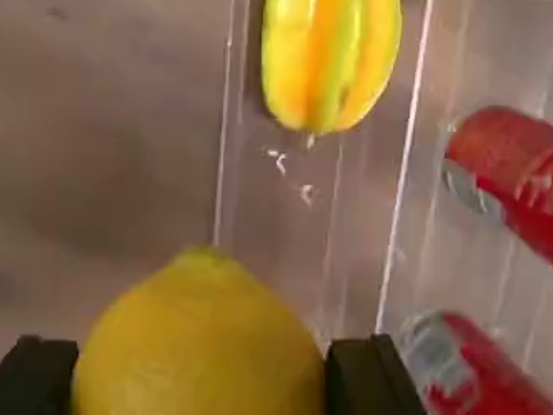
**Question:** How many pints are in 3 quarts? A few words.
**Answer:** Six pints

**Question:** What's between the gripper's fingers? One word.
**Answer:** Lemon

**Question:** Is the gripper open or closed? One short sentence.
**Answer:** The gripper is open, with its fingers apart.

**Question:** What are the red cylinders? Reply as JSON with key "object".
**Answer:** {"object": "cans"}

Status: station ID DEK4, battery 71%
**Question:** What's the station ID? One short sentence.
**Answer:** The station ID is DEK4.

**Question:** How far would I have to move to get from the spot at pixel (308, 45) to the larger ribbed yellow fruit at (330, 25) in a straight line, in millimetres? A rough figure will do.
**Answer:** 14

